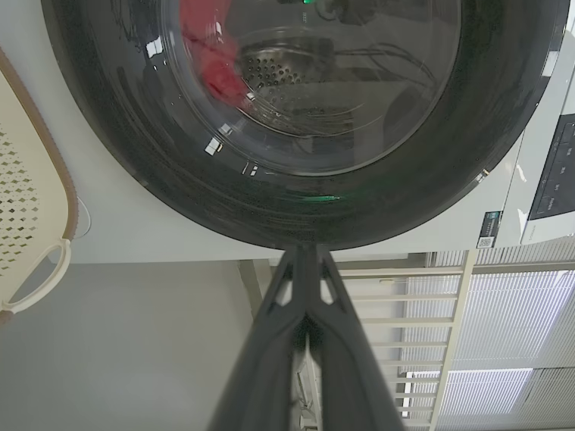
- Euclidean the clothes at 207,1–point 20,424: 62.7 centimeters
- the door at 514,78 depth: 32.4 centimeters
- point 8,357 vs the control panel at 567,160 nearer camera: The control panel at 567,160
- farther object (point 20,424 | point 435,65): Point 20,424
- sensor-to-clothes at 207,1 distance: 39.0 centimeters
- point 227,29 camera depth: 42.0 centimeters
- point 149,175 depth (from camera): 43.7 centimeters
